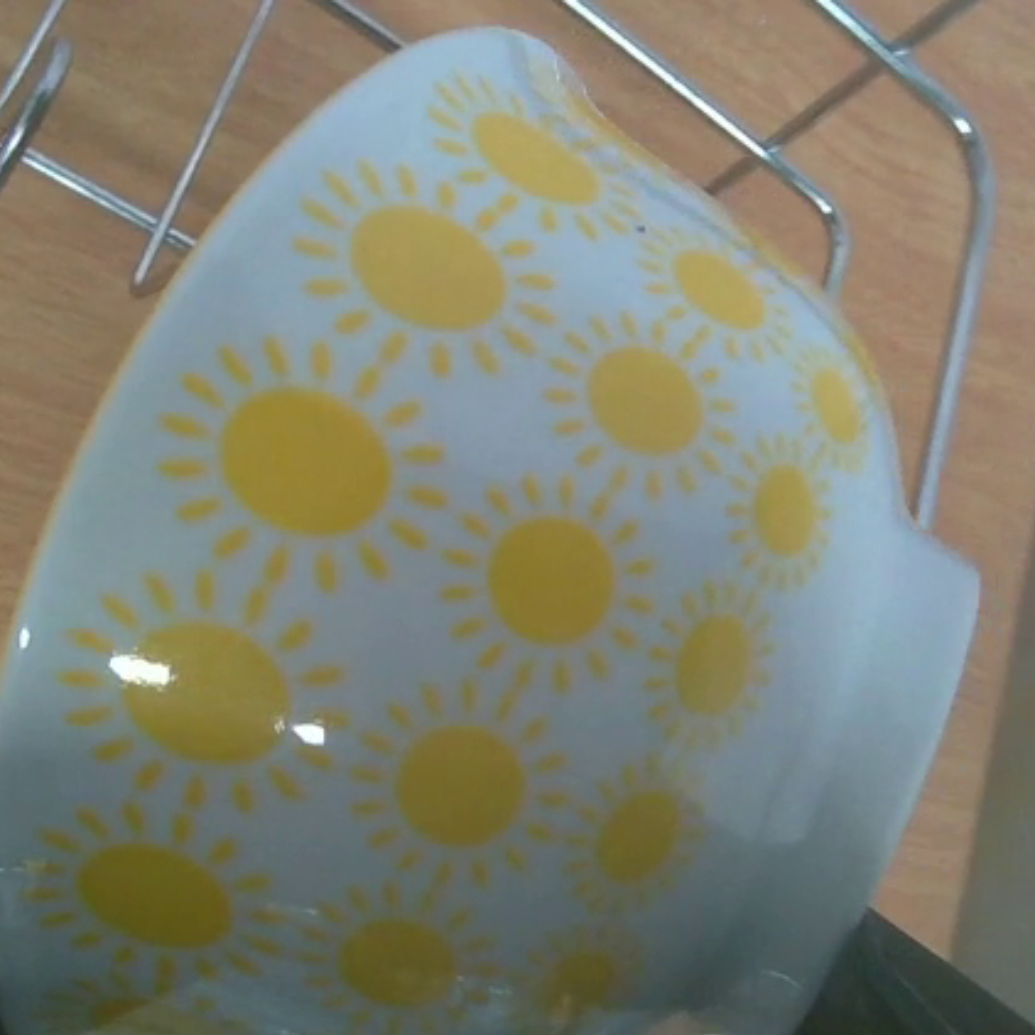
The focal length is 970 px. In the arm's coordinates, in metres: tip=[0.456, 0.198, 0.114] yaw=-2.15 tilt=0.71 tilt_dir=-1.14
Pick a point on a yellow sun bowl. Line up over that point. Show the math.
Yellow sun bowl: at (459, 614)
Where the gripper would land: (408, 923)
Offset right in the image ~ -0.013 m (as if seen from straight overhead; perspective puts the point's pixel right of the landing spot)
Offset up in the image ~ 0.026 m
Image right, in the arm's axes = (cos(yaw), sin(yaw)) = (cos(-2.15), sin(-2.15)) = (-0.547, -0.837)
Image up, in the arm's axes = (-sin(yaw), cos(yaw)) = (0.837, -0.547)
Move = offset right * image right + offset up * image up = -0.013 * (-0.547, -0.837) + 0.026 * (0.837, -0.547) = (0.029, -0.003) m
New position = tip + move = (0.456, 0.198) + (0.029, -0.003) = (0.485, 0.195) m
Length of the move = sqrt(0.029**2 + (-0.003)**2) = 0.029 m
Lined up already (within 0.02 m)? 0.029 >= 0.02, so no
